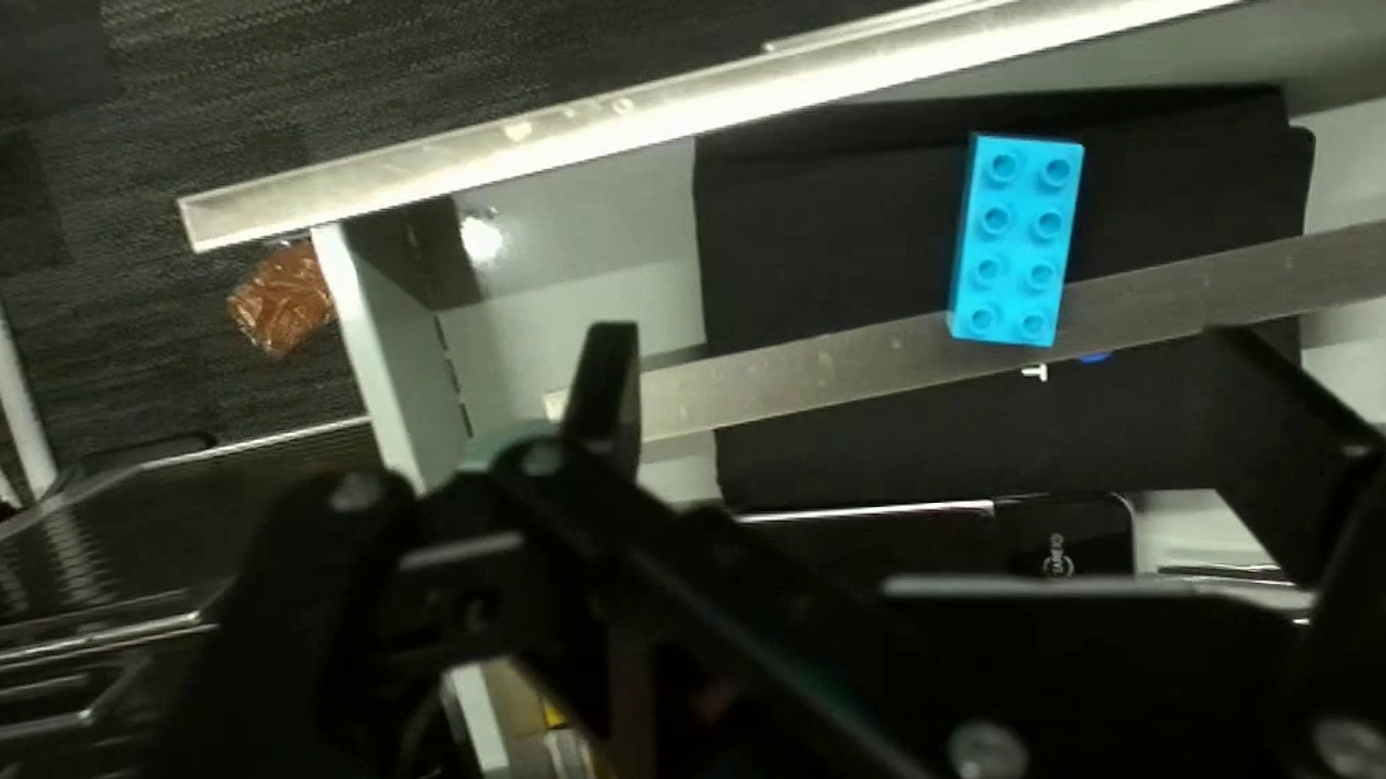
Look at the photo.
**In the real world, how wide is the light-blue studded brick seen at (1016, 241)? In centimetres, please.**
3.5 cm

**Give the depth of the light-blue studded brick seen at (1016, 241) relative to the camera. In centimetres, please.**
31.8 cm

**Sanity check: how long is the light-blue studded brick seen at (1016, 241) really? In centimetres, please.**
6.6 cm

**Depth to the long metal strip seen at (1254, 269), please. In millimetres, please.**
341 mm

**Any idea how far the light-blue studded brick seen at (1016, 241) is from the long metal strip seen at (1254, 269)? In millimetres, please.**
90 mm

